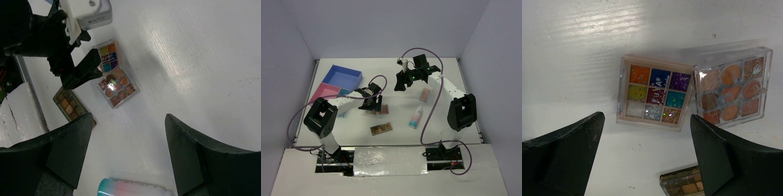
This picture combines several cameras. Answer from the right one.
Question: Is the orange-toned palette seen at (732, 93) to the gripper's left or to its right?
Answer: right

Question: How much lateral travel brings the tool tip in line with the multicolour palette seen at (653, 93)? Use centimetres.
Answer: right by 0.7

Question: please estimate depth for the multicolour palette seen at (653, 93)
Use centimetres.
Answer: 15.8

